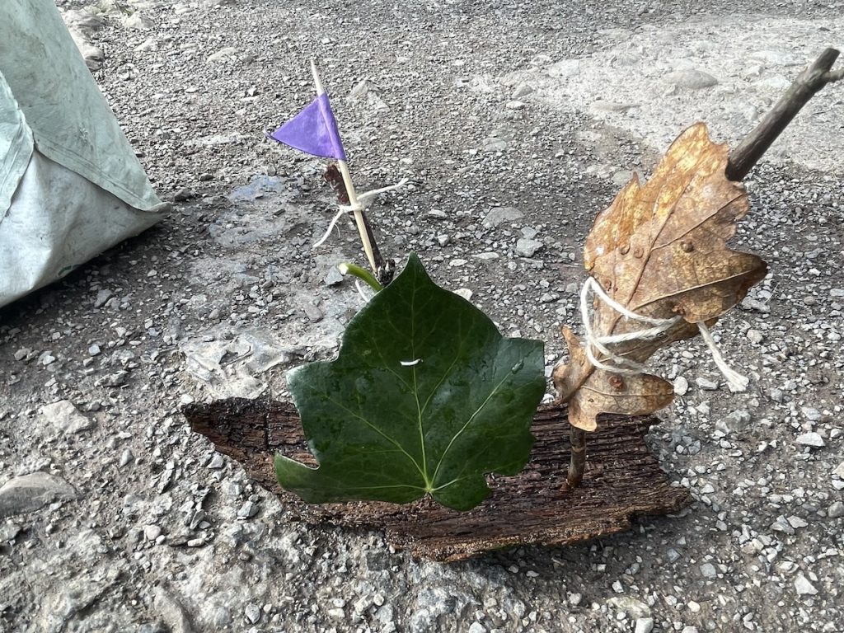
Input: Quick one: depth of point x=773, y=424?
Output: 49.0 centimeters
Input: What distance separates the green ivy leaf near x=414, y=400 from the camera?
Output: 35.9 centimeters
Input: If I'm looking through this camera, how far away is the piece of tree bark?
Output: 41.6 centimeters
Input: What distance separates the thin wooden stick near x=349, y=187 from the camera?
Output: 34.8 centimeters
